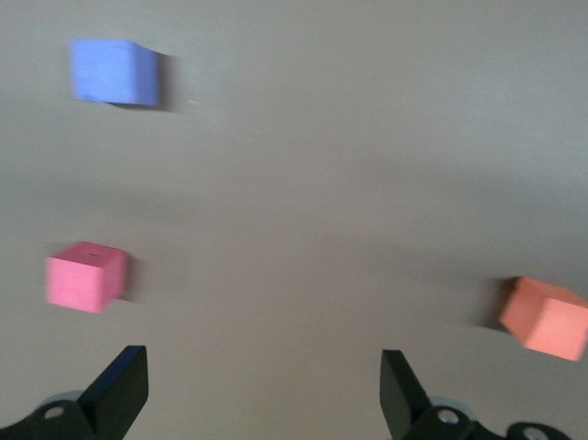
To bring the purple-blue cube at pixel 115,69 to the block at pixel 550,320, should the robot move it toward the left or the right side of the image?
right
with the block at pixel 550,320 as reference, is the purple-blue cube at pixel 115,69 up or down in the image
up
Moving the gripper 400 millimeters ahead, are its fingertips left short of the block at pixel 550,320? (Y/N)
N
